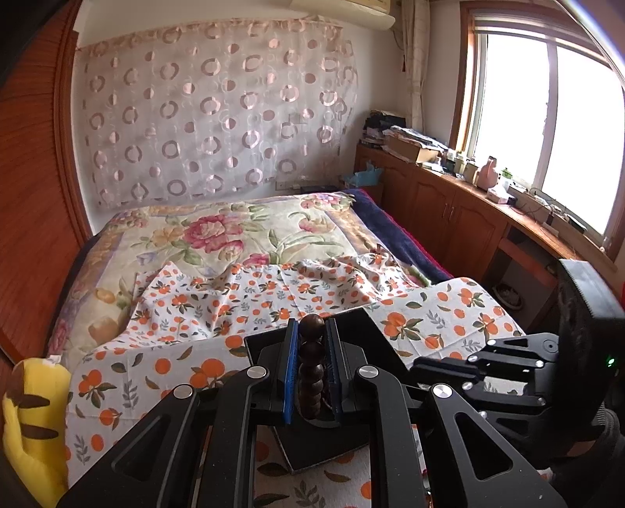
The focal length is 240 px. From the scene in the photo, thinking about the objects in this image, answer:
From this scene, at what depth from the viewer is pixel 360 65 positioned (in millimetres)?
1528

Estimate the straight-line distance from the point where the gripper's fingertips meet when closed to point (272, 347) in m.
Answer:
0.037

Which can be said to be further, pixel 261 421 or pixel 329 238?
pixel 329 238

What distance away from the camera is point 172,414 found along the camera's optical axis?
55 mm

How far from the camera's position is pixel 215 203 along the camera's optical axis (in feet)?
3.916

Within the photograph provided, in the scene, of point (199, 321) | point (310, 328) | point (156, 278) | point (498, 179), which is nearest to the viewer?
point (310, 328)

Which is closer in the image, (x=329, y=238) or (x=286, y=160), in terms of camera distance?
(x=329, y=238)

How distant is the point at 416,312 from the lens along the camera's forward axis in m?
0.325

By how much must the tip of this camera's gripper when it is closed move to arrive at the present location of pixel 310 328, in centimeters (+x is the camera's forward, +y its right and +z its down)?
(-1.4, 0.0, -0.4)

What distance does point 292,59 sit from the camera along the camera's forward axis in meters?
1.356

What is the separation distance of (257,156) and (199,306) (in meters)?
1.552

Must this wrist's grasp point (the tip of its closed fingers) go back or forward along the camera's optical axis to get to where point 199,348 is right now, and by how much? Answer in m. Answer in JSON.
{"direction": "forward", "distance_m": 0.121}

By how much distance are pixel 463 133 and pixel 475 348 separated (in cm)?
192.7

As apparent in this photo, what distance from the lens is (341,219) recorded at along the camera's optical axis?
1.147 m

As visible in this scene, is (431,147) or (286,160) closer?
(431,147)

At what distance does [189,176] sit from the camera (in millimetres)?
1651

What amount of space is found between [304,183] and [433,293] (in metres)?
1.886

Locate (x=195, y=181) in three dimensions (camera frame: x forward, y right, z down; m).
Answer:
(1.696, -0.942, -0.682)

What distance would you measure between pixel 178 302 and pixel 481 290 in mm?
739

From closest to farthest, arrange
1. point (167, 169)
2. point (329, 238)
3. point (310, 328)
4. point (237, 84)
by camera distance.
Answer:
1. point (310, 328)
2. point (329, 238)
3. point (237, 84)
4. point (167, 169)

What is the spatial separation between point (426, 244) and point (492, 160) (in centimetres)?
76.7

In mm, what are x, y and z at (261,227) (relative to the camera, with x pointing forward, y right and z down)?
(1027, -219, -167)

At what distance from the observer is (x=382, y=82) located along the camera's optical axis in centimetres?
167.6

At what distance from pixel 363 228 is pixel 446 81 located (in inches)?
62.64

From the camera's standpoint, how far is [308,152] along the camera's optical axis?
6.221ft

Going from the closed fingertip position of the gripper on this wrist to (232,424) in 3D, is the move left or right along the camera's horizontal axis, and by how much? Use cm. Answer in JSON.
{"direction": "left", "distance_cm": 2.2}

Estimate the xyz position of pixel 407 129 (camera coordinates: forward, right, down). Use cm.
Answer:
(154.6, 73.8, -105.6)
